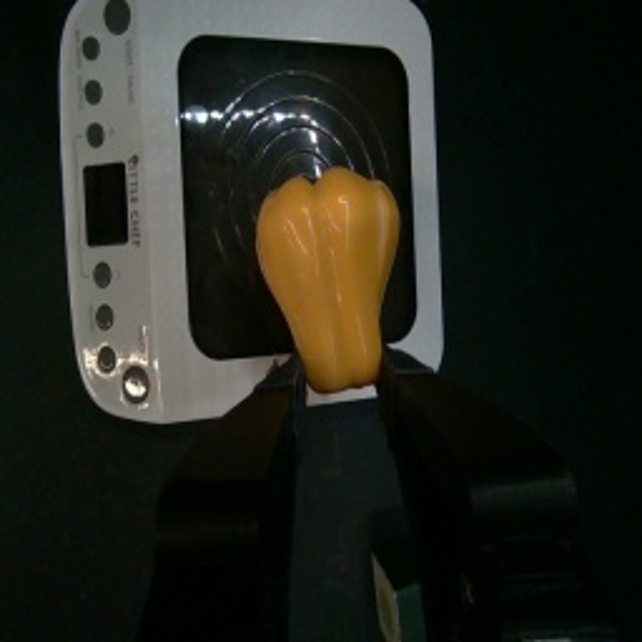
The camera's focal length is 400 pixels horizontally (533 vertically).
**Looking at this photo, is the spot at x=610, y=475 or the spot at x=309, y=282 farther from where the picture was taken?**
The spot at x=610, y=475.

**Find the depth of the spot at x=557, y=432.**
24.6cm.

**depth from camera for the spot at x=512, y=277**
23.7cm.

